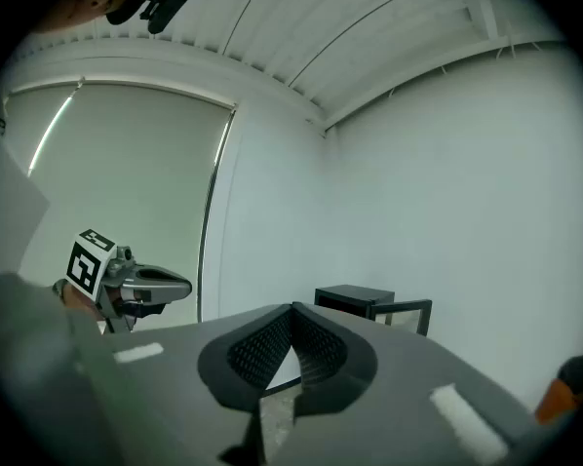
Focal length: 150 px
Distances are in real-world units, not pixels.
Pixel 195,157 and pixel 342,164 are 1263 mm apart.
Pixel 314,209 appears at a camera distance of 1280 mm.
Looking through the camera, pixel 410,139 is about 782 mm away.
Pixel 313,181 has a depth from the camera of 1305 mm.
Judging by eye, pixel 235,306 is 845 mm from the camera.
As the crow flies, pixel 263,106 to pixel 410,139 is 1232 mm.
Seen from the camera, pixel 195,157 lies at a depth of 903 mm.
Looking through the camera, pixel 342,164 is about 1304 mm away.
